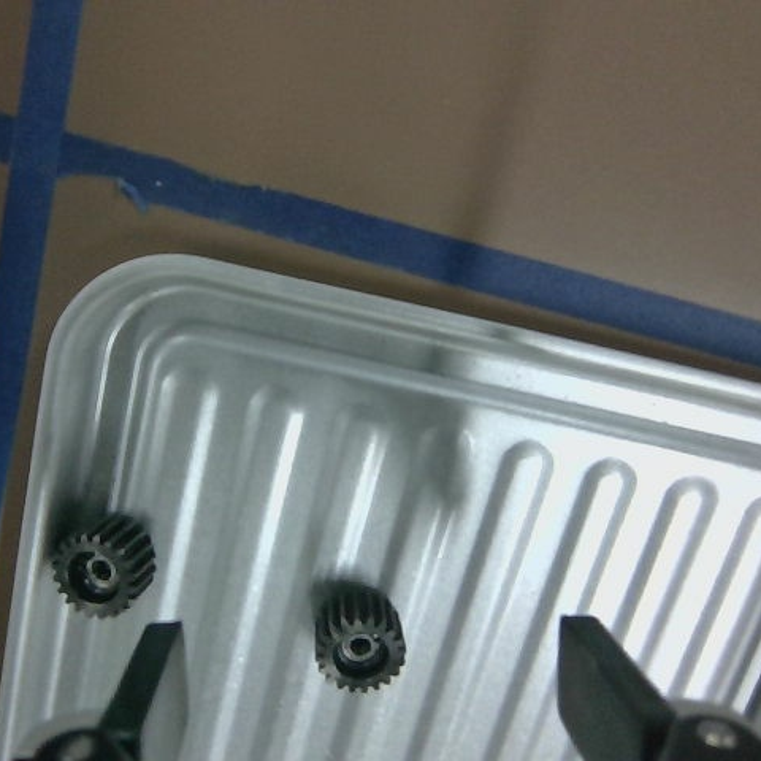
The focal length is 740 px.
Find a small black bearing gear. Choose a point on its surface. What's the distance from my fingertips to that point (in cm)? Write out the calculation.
Where the fingertips would meet: pixel (368, 646), depth ≈ 16.0 cm
Small black bearing gear: pixel (105, 563), depth ≈ 17.1 cm
Ahead = object depth − fingertip depth = 17.1 − 16.0 = 1.1 cm
Right of the fingertips ≈ -6.0 cm
Down from the fingertips ≈ -1.5 cm
Distance = √(ahead² + right² + down²) = √(1.1² + (-6.0)² + (-1.5)²) = 6.3 cm
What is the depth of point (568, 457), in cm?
17.1
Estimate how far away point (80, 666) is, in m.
0.187
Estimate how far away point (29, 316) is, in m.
0.166
